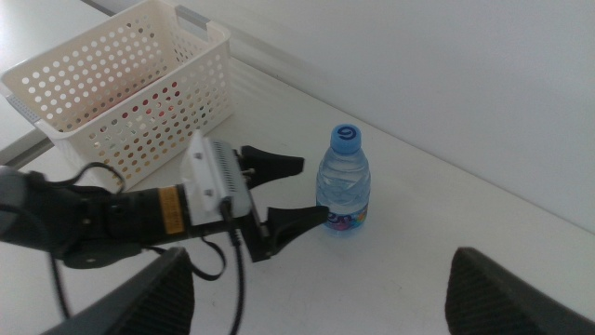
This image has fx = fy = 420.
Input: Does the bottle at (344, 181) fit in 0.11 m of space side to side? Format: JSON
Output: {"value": true}
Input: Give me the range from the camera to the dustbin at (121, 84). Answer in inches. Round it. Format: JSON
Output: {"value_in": 27}
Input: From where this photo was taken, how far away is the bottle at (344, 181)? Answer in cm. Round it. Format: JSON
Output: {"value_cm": 46}
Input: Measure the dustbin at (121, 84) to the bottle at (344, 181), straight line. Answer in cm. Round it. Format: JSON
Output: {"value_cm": 43}
